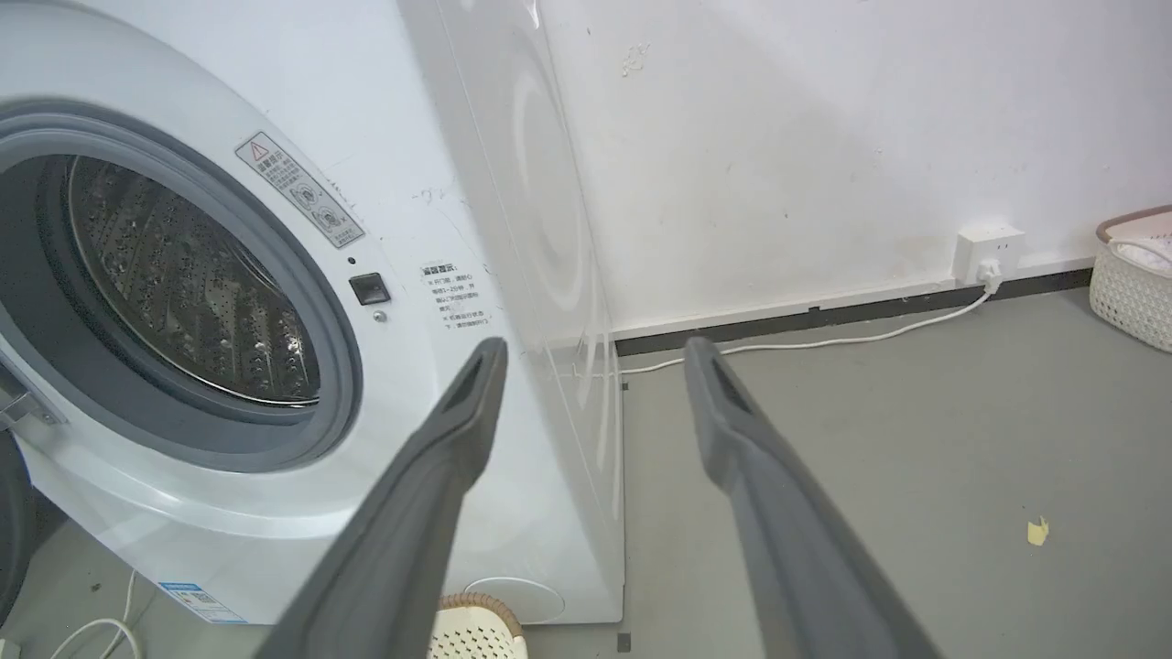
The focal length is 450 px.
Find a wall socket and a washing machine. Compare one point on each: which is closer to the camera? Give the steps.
Wall socket: at (986, 241), depth ≈ 75.2 cm
Washing machine: at (295, 209), depth ≈ 28.5 cm
Depths: 28.5 < 75.2
Answer: washing machine
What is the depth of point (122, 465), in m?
0.454
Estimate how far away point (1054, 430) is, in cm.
59.9
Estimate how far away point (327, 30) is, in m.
0.213
